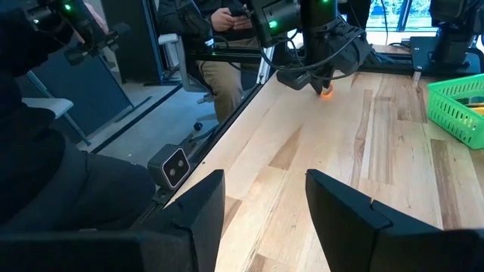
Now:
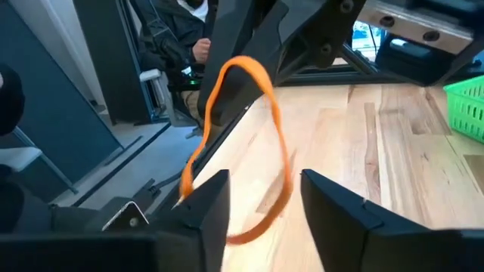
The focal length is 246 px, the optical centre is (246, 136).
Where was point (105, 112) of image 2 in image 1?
[115, 69]
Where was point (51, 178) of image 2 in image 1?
[66, 129]
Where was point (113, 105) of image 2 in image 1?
[124, 64]
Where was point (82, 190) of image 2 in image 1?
[94, 142]
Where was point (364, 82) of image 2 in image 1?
[368, 71]
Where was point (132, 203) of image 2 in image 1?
[180, 150]
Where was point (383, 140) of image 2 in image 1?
[372, 122]
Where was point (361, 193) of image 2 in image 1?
[347, 160]
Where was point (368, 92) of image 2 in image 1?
[370, 80]
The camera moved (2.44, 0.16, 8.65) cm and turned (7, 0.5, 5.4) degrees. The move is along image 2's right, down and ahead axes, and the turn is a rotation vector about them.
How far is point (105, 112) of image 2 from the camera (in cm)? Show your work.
Same point in image 1: (115, 69)
Lens distortion: small
With the camera's turn undone = (115, 69) rotated by (-7, -0.5, -5.4) degrees = (111, 112)
Parallax in x = 111 - 105 = 6 px, too small to triangulate
Depth: about 291.0 cm
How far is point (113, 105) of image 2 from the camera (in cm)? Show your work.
Same point in image 1: (124, 64)
Lens distortion: small
With the camera's turn undone = (124, 64) rotated by (-7, -0.5, -5.4) degrees = (120, 107)
Parallax in x = 120 - 113 = 7 px, too small to triangulate
Depth: about 277.2 cm
